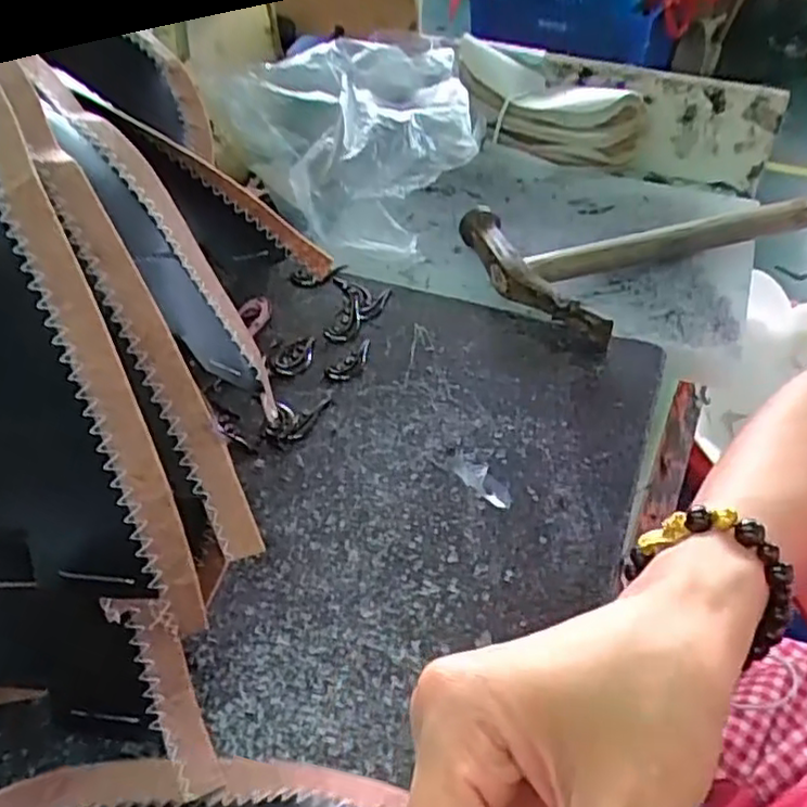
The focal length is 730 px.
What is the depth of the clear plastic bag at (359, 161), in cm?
53.8
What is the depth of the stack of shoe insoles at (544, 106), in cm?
60.6
